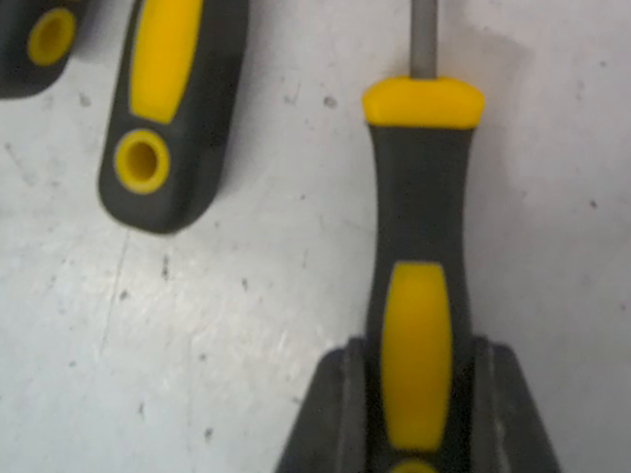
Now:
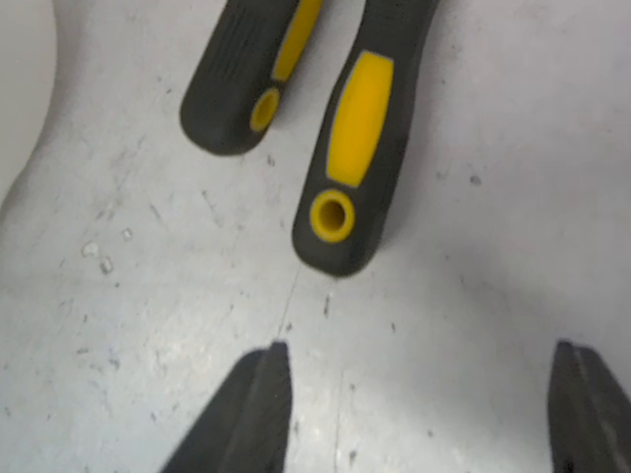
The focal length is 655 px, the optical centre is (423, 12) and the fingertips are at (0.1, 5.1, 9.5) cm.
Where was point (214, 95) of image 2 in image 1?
out of view
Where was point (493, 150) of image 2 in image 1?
[350, 63]
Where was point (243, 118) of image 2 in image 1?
[18, 49]
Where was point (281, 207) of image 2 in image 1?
[100, 154]
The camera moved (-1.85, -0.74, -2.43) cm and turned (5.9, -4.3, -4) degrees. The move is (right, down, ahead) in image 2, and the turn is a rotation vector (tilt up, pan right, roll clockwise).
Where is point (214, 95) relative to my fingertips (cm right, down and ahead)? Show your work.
Same point in image 1: out of view, so can't triangulate
Depth by eye ≈ 12.3 cm
Right of the camera = (x - centre x) × depth / focal length = (214 - 423) × 12.3 / 655 = -3.9 cm
Down from the camera = (y - centre y) × depth / focal length = (95 - 12) × 12.3 / 655 = 1.6 cm
From the fingertips = (right, down, depth) - fingertips = (-3.9, 1.6, 12.3) - (0.1, 5.1, 9.5) = (-4.0, -3.5, 2.8) cm
Between the fingers? no
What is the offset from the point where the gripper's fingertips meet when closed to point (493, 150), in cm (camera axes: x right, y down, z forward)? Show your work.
Same point in image 1: (350, 63)
Lens distortion: small
Corrected for the turn = (350, 63) rotated by (-5.9, 4.3, 4) degrees = (393, 128)
Disparity in x = 393 - 493 = -100 px
Pixels from centre = 393 - 423 = -30 px
Depth = (focal length × move right - pixels from centre × move ahead) / disparity = (655 × (-1.85) - (-30) × (-2.43)) / (-100) = (-1211.75 - 72.9) / (-100) = -1284.65 / (-100) = 12.8 cm
Right of the camera ≈ 1.4 cm
Down from the camera ≈ 2.5 cm
From the fingertips = (right, down, depth) - fingertips = (1.4, 2.5, 12.8) - (0.1, 5.1, 9.5) = (1.3, -2.6, 3.3) cm
Between the fingers? no
